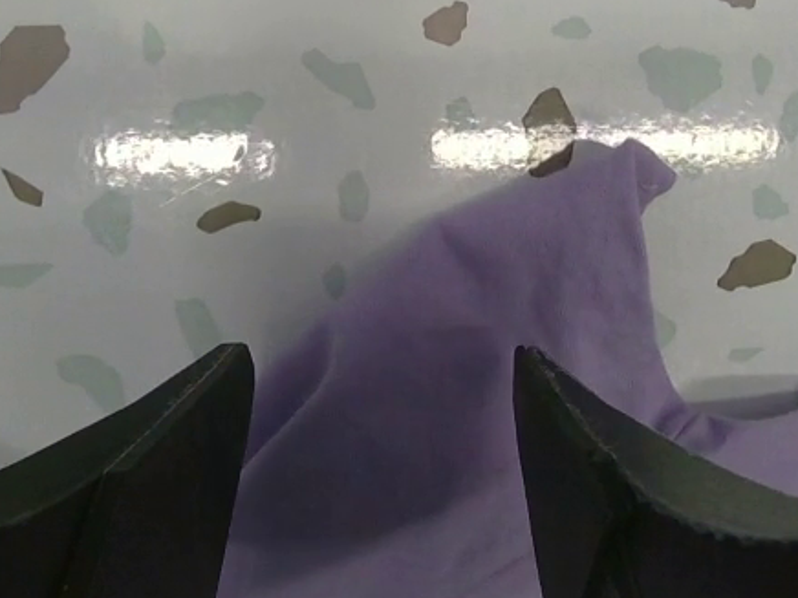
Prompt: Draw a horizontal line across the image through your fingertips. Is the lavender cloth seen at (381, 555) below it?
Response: yes

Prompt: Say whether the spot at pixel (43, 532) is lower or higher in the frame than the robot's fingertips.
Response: lower

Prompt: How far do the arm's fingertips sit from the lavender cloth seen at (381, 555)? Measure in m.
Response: 0.051 m

